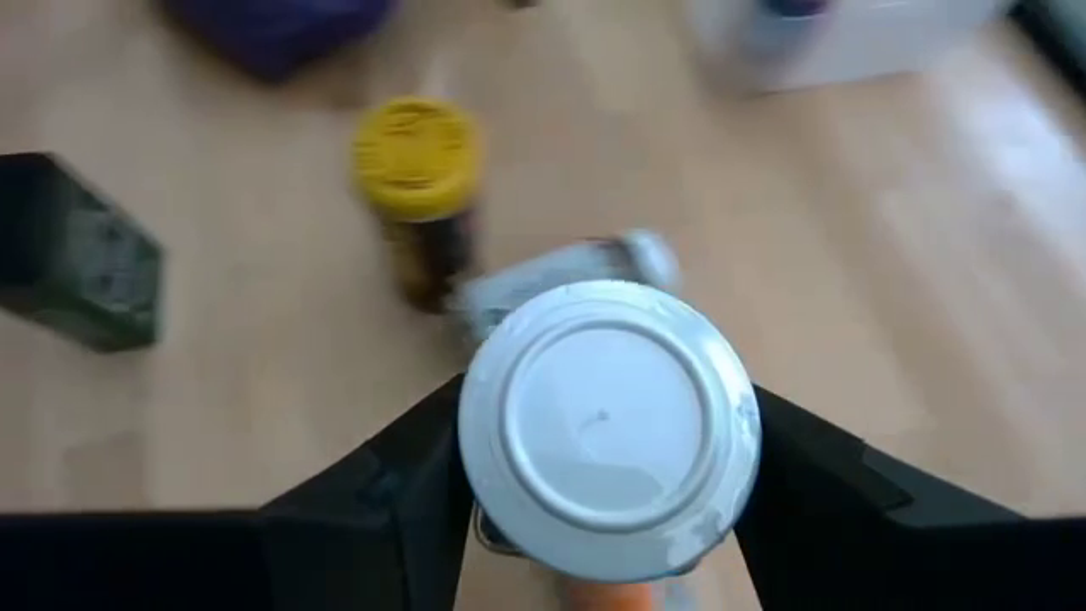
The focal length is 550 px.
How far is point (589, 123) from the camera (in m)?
0.36
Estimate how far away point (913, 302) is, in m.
0.32
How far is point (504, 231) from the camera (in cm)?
32.2
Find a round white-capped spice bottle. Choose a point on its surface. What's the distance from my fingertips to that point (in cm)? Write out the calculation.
Where the fingertips would meet: at (596, 393), depth: about 10.9 cm
Round white-capped spice bottle: at (606, 423), depth: about 8.3 cm
Ahead = object depth - fingertip depth = 8.3 - 10.9 = -2.6 cm
Right of the fingertips: about -0.1 cm
Down from the fingertips: about 0.0 cm
Total distance = sqrt(ahead^2 + right^2 + down^2) = sqrt((-2.6)^2 + (-0.1)^2 + 0.0^2) = 2.6 cm
